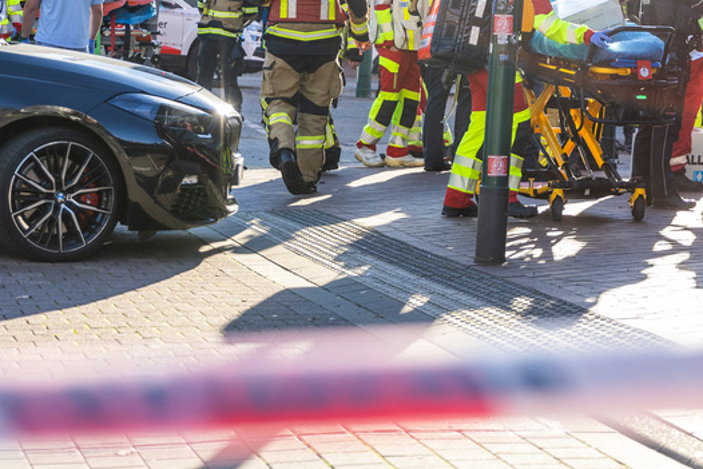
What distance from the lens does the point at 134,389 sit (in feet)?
20.0

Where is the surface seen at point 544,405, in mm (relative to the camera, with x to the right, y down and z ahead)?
(721, 637, 6303)

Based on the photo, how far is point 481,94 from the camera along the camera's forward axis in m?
10.4

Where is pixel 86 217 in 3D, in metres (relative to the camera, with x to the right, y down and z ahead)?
(-1.38, -0.09, 8.73)

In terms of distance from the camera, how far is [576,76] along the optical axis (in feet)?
34.0

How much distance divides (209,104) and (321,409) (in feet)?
10.9

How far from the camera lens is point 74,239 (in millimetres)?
8711

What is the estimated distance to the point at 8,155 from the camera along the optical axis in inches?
335

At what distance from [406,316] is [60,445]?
8.33ft

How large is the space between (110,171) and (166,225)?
0.47 meters

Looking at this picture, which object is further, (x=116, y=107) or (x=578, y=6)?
(x=578, y=6)

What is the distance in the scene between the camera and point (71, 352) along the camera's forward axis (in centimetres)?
648

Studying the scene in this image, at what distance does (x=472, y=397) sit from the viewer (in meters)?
6.33

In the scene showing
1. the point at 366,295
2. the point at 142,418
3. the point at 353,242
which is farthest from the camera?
the point at 353,242

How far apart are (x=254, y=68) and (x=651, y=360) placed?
17.1 metres

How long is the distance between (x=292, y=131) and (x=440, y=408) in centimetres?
577

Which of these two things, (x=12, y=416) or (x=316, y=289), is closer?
(x=12, y=416)

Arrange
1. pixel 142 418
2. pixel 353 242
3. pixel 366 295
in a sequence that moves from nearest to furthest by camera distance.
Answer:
1. pixel 142 418
2. pixel 366 295
3. pixel 353 242

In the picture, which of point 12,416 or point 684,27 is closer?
point 12,416

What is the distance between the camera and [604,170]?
36.0ft

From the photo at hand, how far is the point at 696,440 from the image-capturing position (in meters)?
5.64

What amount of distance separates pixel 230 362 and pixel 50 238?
8.10ft

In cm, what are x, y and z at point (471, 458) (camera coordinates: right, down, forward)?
(38, 70, 531)
